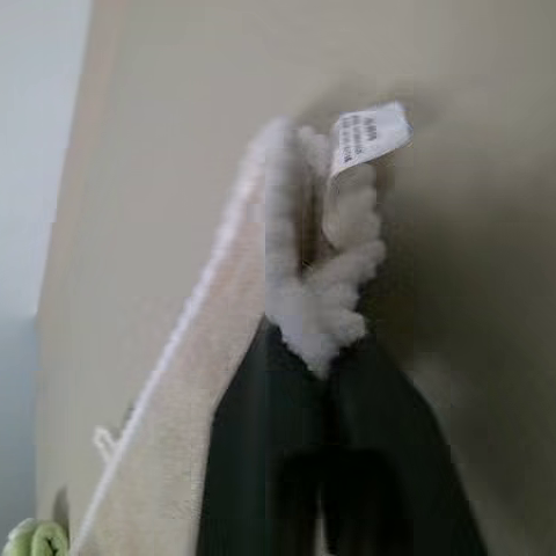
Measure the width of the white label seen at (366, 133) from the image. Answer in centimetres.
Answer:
approx. 1.7 cm
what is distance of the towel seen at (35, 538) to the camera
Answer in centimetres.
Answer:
approx. 45.6 cm
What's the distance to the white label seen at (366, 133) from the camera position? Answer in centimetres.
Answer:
approx. 10.0 cm
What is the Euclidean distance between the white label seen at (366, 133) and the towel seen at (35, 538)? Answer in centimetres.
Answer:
approx. 52.5 cm
